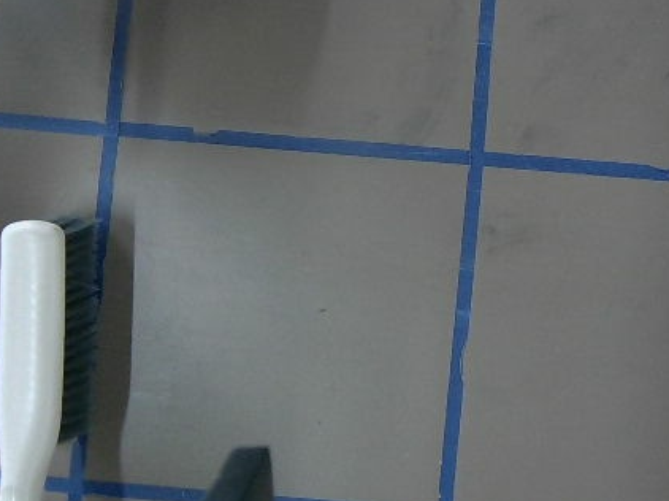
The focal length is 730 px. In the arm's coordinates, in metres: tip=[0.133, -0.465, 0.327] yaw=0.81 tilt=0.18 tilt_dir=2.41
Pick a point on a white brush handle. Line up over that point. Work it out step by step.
White brush handle: pixel (30, 313)
Where the gripper would land: (462, 323)
Gap right in the image ≈ -0.256 m
Gap up in the image ≈ 0.016 m
Image right, in the arm's axes = (cos(yaw), sin(yaw)) = (cos(0.81), sin(0.81)) = (0.689, 0.724)
Image up, in the arm's axes = (-sin(yaw), cos(yaw)) = (-0.724, 0.689)
Move = gap right × image right + gap up × image up = -0.256 × (0.689, 0.724) + 0.016 × (-0.724, 0.689) = (-0.188, -0.174) m
New position = tip + move = (0.133, -0.465) + (-0.188, -0.174) = (-0.055, -0.639) m
Length of the move = √((-0.188)² + (-0.174)²) = 0.256 m
Lined up before moving (within 0.02 m)? 0.256 ≥ 0.02, so no
